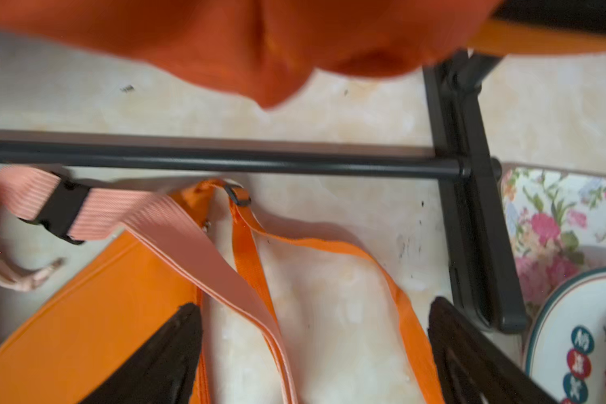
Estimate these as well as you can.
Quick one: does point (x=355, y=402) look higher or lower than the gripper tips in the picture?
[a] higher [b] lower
[b] lower
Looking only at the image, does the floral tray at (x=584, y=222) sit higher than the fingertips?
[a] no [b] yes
[b] yes
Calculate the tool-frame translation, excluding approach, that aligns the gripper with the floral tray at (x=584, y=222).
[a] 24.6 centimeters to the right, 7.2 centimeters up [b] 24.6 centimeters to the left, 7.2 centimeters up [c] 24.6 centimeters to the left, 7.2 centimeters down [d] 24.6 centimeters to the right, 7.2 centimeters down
[d] 24.6 centimeters to the right, 7.2 centimeters down
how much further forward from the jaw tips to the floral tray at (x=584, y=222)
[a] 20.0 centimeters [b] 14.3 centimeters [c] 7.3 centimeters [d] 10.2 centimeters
[b] 14.3 centimeters
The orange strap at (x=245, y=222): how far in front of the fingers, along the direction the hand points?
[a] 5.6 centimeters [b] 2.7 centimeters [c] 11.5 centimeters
[c] 11.5 centimeters
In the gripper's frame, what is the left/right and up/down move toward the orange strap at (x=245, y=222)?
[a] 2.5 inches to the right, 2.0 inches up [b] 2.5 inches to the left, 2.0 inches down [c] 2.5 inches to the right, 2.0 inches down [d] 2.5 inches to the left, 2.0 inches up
[b] 2.5 inches to the left, 2.0 inches down
